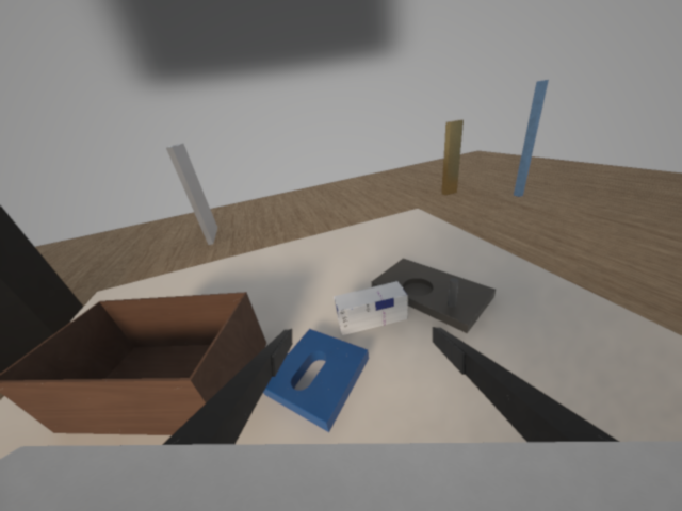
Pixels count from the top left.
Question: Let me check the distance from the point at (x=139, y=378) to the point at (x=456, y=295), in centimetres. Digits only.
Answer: 28.2

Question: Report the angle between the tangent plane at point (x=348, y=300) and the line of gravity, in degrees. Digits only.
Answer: 90

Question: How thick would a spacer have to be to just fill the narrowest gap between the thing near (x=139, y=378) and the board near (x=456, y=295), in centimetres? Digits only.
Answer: 12.2

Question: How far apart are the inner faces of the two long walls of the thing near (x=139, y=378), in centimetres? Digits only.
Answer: 7.4

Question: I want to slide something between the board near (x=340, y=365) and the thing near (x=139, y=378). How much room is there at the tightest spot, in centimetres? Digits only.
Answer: 1.5

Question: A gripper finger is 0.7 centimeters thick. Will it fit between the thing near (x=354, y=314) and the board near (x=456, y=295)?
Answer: No.

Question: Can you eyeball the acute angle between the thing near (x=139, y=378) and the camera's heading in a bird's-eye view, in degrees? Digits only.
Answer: 81

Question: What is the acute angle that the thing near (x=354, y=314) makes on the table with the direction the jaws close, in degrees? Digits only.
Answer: 12

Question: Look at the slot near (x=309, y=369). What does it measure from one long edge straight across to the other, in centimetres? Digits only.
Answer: 1.6

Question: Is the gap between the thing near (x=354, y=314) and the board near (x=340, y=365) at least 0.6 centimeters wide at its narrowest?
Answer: Yes.

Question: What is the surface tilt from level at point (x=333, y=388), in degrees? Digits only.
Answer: 0

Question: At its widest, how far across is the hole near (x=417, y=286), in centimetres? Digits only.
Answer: 3.0

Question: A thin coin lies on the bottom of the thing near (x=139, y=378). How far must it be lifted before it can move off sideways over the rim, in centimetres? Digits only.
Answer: 5.8

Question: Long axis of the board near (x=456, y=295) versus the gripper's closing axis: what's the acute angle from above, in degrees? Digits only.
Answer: 46

